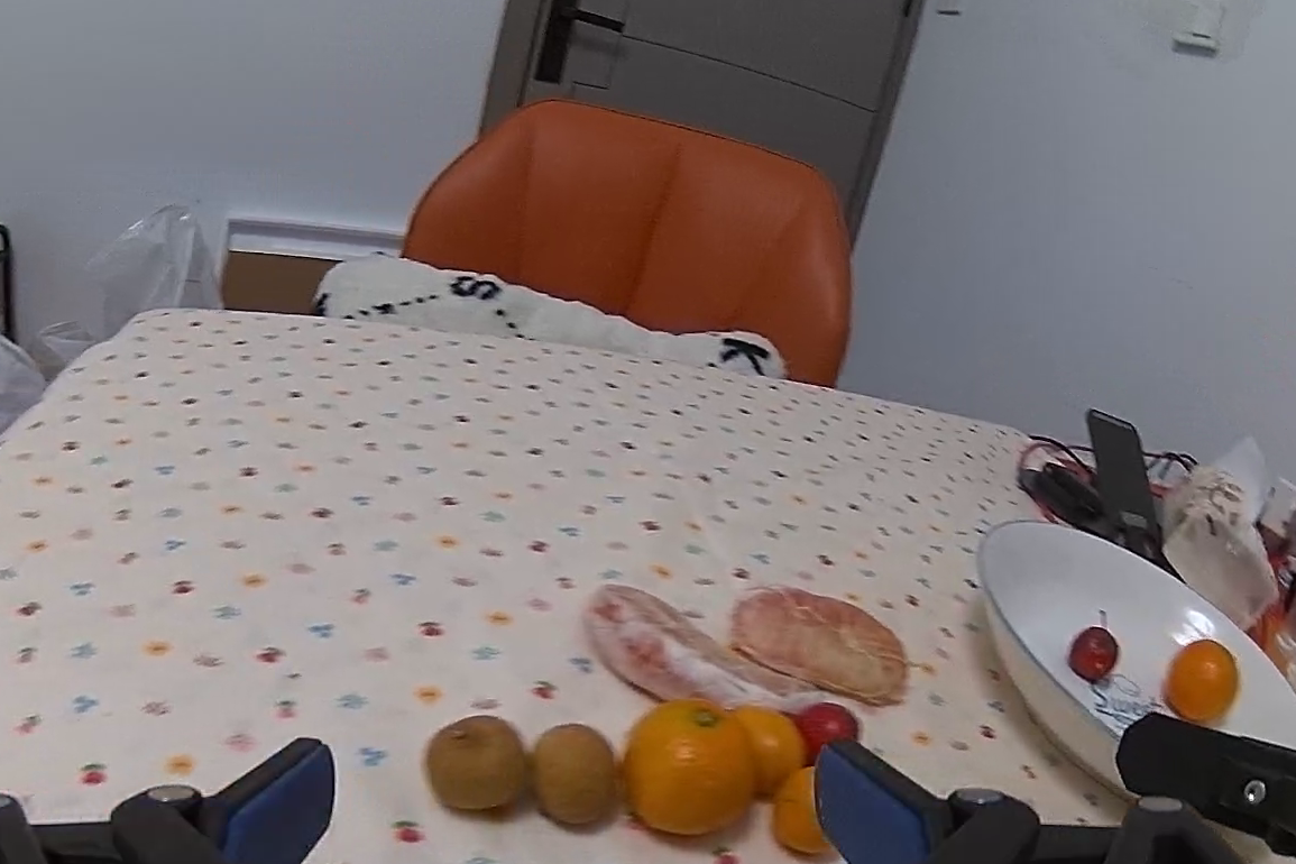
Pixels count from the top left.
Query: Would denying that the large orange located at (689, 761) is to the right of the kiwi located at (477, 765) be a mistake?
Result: yes
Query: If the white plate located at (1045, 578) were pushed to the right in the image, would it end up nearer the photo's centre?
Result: no
